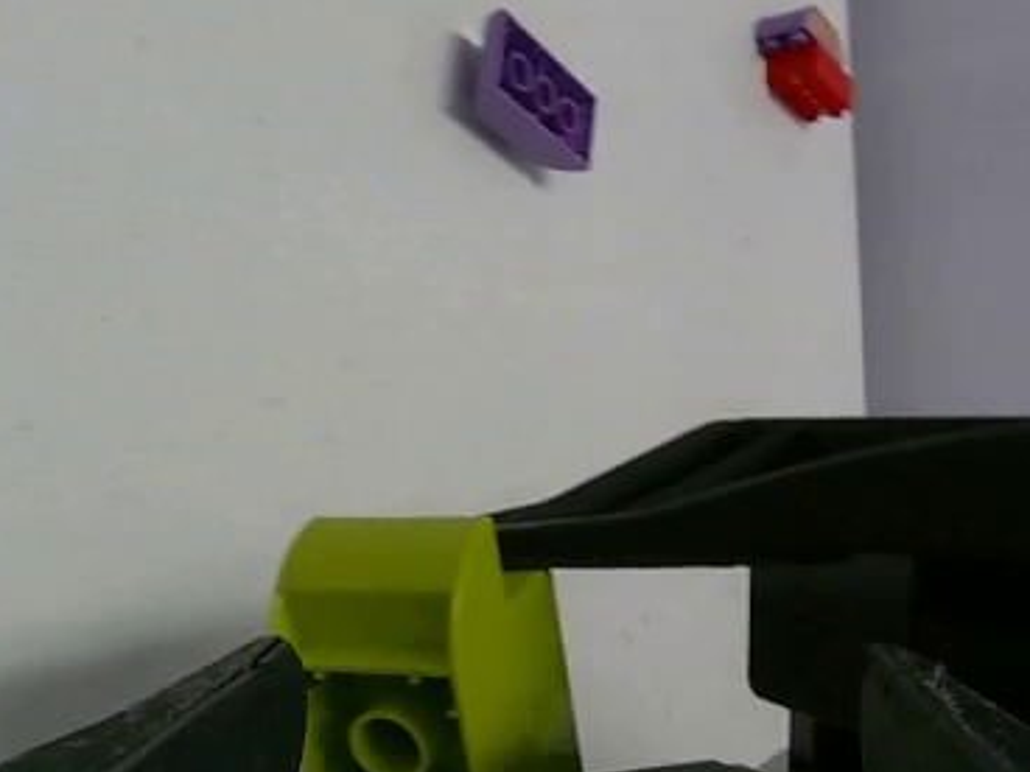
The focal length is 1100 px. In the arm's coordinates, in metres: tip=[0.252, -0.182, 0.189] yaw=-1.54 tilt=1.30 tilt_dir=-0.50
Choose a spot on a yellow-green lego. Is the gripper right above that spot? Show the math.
Yellow-green lego: pixel (443, 725)
Spot straight below the gripper: (441, 663)
Offset right in the picture: about 0.007 m
Offset up in the picture: about -0.010 m
Picture right, in the arm's axes = (cos(yaw), sin(yaw)) = (cos(-1.54), sin(-1.54)) = (0.031, -1.000)
Picture up, in the arm's axes = (-sin(yaw), cos(yaw)) = (1.000, 0.031)
Move = offset right * picture right + offset up * picture up = 0.007 * (0.031, -1.000) + (-0.010) * (1.000, 0.031) = (-0.010, -0.007) m
Target = tip + move = (0.252, -0.182) + (-0.010, -0.007) = (0.242, -0.189) m
Distance to move = sqrt((-0.010)^2 + (-0.007)^2) = 0.012 m
Lined up (within 0.02 m)? 0.012 < 0.02, so yes
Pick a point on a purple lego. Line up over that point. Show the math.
Purple lego: pixel (535, 104)
Spot straight below the gripper: (441, 663)
Offset right in the picture: about 0.196 m
Offset up in the picture: about 0.201 m
Picture right, in the arm's axes = (cos(yaw), sin(yaw)) = (cos(-1.54), sin(-1.54)) = (0.031, -1.000)
Picture up, in the arm's axes = (-sin(yaw), cos(yaw)) = (1.000, 0.031)
Move = offset right * picture right + offset up * picture up = 0.196 * (0.031, -1.000) + 0.201 * (1.000, 0.031) = (0.207, -0.190) m
Target = tip + move = (0.252, -0.182) + (0.207, -0.190) = (0.459, -0.372) m
Distance to move = sqrt(0.207^2 + (-0.190)^2) = 0.281 m
Lined up before moving (within 0.02 m)? 0.281 >= 0.02, so no
